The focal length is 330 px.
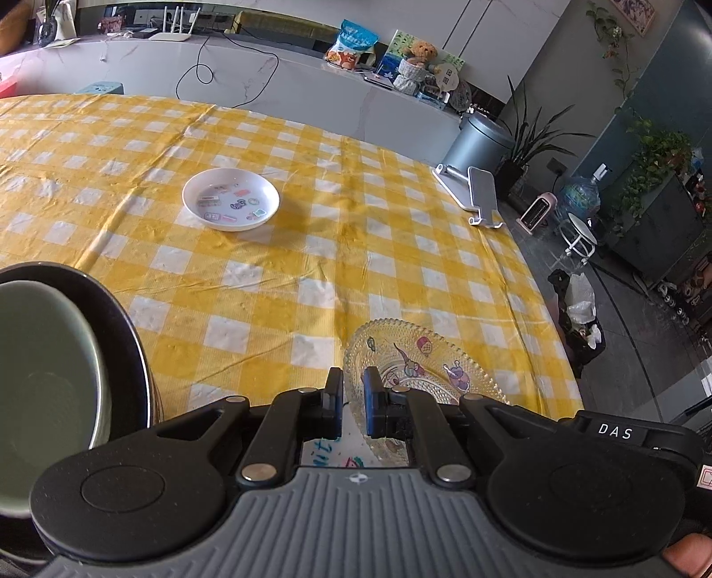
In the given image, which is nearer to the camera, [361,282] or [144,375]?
[144,375]

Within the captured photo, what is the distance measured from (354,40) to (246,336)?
160.2 centimetres

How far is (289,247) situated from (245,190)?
3.50 inches

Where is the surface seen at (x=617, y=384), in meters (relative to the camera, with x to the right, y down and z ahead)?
(1.184, 0.398, 1.130)

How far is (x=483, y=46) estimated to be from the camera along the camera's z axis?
1267mm

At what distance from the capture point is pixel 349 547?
0.04 metres

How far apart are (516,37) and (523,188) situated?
0.98 meters

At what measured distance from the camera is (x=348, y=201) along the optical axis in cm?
38.1

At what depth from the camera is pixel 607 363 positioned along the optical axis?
1188mm

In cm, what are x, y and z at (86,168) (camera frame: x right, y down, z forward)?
(-30.6, -14.5, 26.1)

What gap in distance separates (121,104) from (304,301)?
466 millimetres

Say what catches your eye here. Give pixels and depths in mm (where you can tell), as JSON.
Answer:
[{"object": "small white plate", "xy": [230, 198], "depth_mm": 306}, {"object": "green bowl", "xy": [40, 368]}, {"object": "phone stand", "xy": [478, 196], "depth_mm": 470}, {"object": "clear beaded glass plate", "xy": [427, 360]}, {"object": "yellow checked tablecloth", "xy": [276, 276], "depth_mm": 274}, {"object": "grey bin", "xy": [478, 142], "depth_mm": 1291}]

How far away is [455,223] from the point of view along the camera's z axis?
1.484ft

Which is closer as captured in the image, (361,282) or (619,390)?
(361,282)

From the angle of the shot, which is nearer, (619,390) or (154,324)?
(154,324)

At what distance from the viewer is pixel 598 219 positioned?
1.67 m

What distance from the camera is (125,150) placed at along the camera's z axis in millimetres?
301

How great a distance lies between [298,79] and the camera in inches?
47.78
